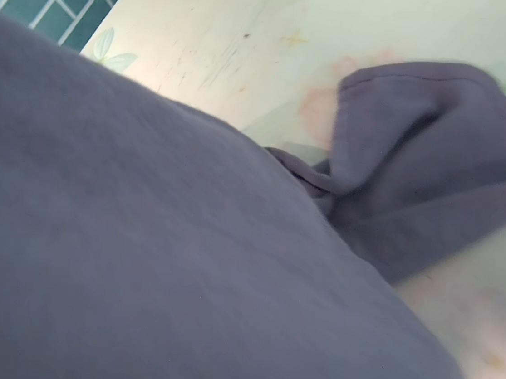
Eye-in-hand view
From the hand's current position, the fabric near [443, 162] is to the right.
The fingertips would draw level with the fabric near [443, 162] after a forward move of 14.6 cm.
